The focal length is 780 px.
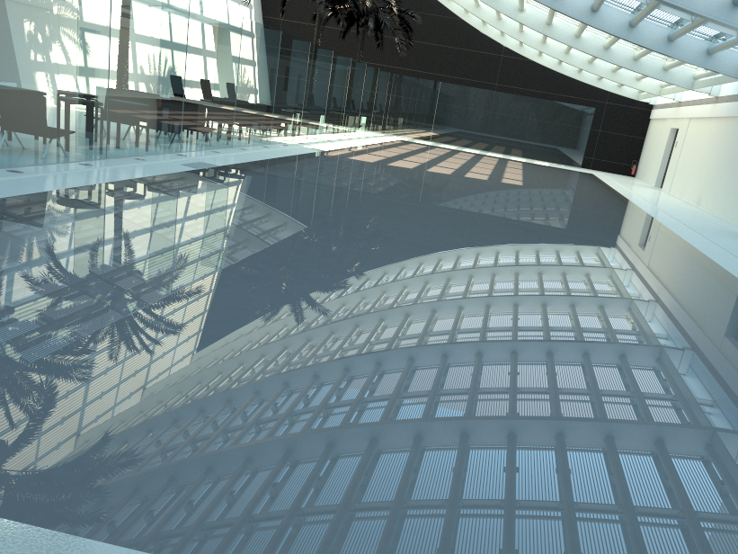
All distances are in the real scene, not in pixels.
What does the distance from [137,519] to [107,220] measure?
19.2ft

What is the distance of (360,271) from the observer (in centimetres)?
778

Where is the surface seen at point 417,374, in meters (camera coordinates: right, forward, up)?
(0.31, 4.97, -0.62)

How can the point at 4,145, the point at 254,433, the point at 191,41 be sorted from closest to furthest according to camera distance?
the point at 254,433 < the point at 4,145 < the point at 191,41

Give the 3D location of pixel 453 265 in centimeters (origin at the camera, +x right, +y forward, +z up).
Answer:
(94, 885, 11)

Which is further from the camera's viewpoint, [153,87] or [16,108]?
[153,87]

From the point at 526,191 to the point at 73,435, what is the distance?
59.4 feet

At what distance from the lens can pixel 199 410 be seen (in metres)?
3.89

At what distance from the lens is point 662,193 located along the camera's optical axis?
28.5 meters

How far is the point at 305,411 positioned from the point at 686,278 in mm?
8087

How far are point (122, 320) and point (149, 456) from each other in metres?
1.96

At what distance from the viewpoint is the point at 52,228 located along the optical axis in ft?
24.4

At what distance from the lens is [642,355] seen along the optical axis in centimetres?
632

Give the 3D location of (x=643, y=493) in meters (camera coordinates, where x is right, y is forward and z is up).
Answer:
(1.35, 3.72, -1.05)

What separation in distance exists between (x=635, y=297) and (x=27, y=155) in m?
7.79

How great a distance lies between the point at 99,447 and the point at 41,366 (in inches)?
39.8

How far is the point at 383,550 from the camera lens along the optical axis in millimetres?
2857

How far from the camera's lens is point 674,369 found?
6.07 meters

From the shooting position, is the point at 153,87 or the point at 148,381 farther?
the point at 153,87

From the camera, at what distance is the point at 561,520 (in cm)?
332

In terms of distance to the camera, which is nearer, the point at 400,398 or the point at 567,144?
the point at 400,398

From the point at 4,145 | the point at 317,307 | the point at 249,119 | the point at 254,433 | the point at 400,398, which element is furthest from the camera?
the point at 249,119

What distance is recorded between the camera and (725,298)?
9652 mm
